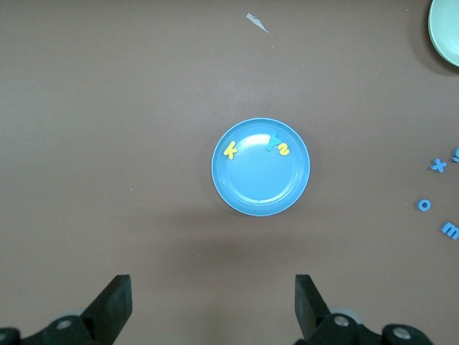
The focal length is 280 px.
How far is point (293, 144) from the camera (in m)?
0.560
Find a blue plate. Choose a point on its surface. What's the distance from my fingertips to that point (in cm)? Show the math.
Where the fingertips would meet: at (214, 280), depth ≈ 16.4 cm
Blue plate: at (258, 183), depth ≈ 57.4 cm
Forward = object depth - fingertip depth = 57.4 - 16.4 = 41.0 cm
Right of the fingertips ≈ 6.6 cm
Down from the fingertips ≈ -4.6 cm
Straight-line distance = √(forward² + right² + down²) = √(41.0² + 6.6² + (-4.6)²) = 41.8 cm
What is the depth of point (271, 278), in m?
0.602
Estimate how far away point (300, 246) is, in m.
0.594
